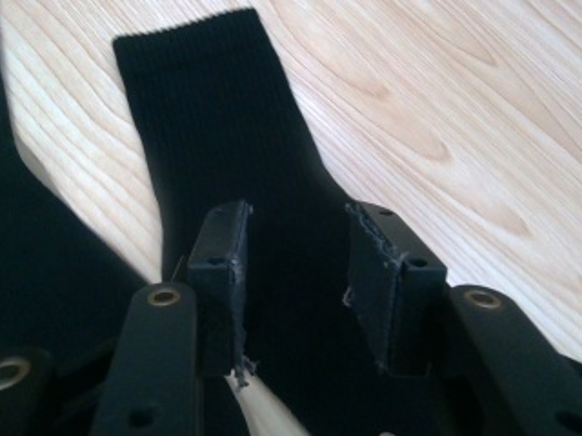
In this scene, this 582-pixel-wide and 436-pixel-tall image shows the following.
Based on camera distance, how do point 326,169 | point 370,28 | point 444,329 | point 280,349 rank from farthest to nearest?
point 370,28, point 326,169, point 280,349, point 444,329

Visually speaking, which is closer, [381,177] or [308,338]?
[308,338]

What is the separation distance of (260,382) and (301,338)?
0.022 metres

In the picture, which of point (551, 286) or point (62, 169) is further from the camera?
point (551, 286)

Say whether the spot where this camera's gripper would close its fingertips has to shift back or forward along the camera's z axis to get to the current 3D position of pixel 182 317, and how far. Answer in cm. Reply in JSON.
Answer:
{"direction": "back", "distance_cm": 4.9}

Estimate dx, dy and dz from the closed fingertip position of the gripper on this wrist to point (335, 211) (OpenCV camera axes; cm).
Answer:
(1.9, -0.9, 6.1)

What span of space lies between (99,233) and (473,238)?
0.164 m

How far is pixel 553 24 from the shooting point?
0.760ft

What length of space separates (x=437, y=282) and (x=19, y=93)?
0.186 meters

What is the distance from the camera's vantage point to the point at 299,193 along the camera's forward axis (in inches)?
6.85

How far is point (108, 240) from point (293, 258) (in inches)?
3.02

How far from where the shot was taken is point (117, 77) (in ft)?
0.579

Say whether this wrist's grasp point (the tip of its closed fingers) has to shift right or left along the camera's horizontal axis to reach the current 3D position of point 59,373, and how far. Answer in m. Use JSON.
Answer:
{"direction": "left", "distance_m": 0.035}

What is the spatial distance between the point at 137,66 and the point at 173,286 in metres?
0.144

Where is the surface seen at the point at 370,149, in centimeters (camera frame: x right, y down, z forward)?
(3.7, -3.2, 18.9)

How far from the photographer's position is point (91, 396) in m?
0.056

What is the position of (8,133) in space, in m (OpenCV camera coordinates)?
(-0.120, -0.036, 0.158)

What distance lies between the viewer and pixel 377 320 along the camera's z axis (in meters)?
0.084

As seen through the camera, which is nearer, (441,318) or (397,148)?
(441,318)

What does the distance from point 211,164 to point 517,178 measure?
14.6cm

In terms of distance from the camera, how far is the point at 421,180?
189 mm

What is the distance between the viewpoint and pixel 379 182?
0.185 meters

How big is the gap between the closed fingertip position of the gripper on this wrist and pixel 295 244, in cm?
5.5

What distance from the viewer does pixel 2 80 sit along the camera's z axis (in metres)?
0.166

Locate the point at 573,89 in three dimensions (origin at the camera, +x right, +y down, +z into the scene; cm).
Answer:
(14.9, -6.8, 22.1)

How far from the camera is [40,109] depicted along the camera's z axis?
6.53 inches

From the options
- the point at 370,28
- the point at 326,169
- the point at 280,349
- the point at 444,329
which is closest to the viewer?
the point at 444,329
